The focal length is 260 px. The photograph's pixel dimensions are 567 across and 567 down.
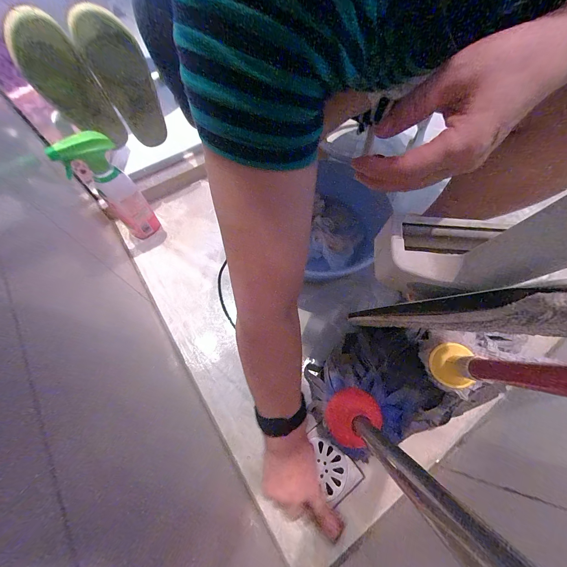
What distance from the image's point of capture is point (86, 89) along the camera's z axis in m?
0.468

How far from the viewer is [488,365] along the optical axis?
25.5 cm

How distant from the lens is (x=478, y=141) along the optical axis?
167 mm

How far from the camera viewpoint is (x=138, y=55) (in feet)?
1.549

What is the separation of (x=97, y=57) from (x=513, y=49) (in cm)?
57.1

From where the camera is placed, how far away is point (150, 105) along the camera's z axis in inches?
20.70

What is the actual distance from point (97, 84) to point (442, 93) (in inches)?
22.25

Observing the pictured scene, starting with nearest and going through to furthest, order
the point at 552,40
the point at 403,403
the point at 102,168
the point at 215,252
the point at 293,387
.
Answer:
the point at 552,40
the point at 293,387
the point at 403,403
the point at 102,168
the point at 215,252

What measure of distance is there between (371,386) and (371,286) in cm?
20.2

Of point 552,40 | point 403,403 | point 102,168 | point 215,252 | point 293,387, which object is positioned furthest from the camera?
point 215,252

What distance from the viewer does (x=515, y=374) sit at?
22.6 cm

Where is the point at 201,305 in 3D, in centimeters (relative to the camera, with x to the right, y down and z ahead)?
(-16.7, 4.5, 53.9)

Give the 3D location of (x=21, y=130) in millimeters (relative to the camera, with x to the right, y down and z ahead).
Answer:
(-470, -274, 474)

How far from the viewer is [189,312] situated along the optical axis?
533 mm

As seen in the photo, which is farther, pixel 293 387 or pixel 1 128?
pixel 1 128

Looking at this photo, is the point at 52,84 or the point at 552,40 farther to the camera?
the point at 52,84

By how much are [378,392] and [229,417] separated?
0.818ft

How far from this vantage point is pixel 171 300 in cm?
54.1

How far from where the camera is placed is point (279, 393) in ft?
0.968

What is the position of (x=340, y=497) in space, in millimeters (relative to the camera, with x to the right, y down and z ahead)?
(86, 324, 400)

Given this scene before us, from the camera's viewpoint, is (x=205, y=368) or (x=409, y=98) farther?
(x=205, y=368)

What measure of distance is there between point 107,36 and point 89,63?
0.052 metres

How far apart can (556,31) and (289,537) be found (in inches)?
22.72
